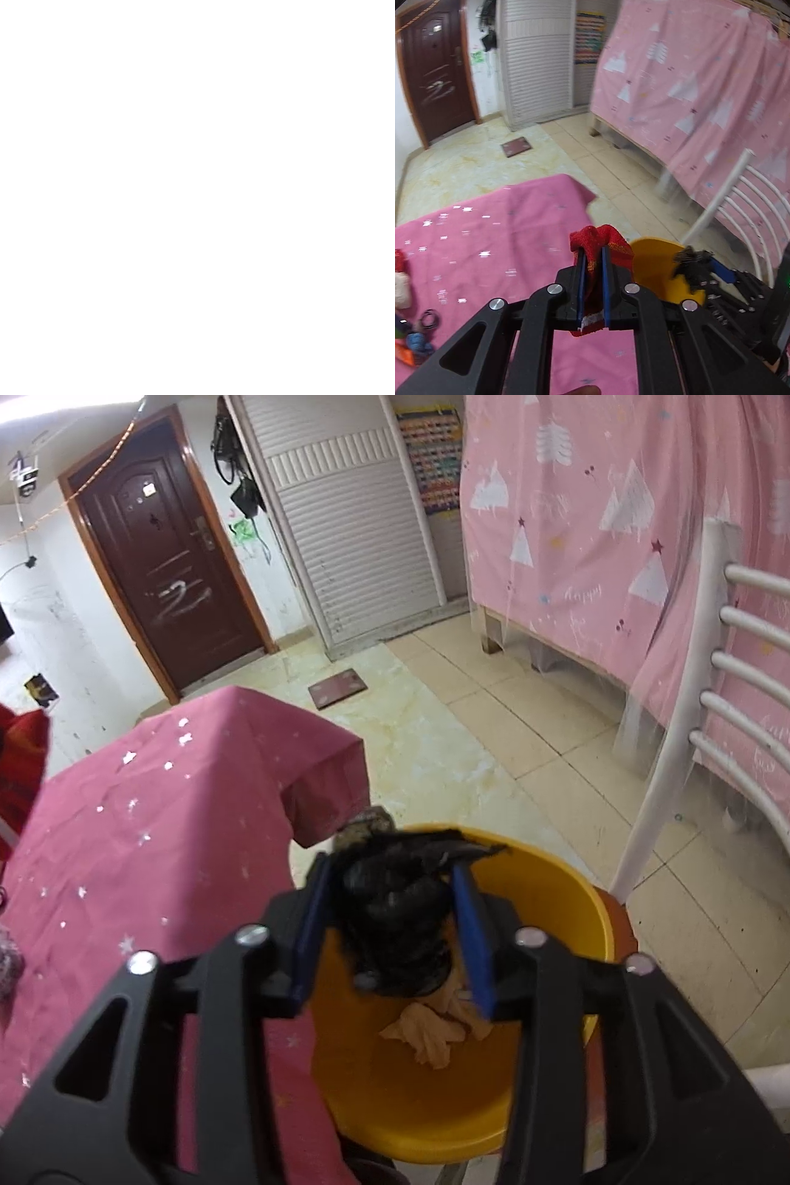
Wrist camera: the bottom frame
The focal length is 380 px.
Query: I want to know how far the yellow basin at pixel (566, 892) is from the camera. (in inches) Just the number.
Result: 9.0
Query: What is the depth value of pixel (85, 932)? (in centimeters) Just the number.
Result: 14.7
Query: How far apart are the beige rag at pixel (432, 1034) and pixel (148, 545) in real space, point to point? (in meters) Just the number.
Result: 2.772
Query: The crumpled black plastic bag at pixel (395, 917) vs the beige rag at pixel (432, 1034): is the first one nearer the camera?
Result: yes
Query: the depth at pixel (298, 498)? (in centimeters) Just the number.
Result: 135.1
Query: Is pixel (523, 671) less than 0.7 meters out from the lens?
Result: no
